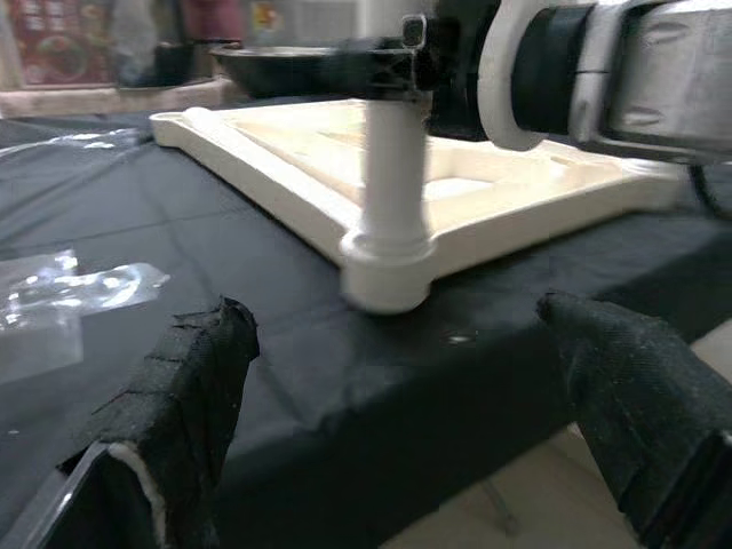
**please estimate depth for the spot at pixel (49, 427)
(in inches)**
Measured from the camera, the spot at pixel (49, 427) is 8.1 inches away.

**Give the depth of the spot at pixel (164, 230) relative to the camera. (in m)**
The range from the camera to the spot at pixel (164, 230) is 0.386 metres.

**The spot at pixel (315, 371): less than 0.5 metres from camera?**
Yes

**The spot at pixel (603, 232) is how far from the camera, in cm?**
Looking through the camera, the spot at pixel (603, 232) is about 38.7 centimetres away.

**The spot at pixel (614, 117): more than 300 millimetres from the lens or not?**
No

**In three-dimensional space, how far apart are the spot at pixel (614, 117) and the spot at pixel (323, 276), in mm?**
distance from the spot at pixel (614, 117) to the spot at pixel (323, 276) is roughly 212 millimetres

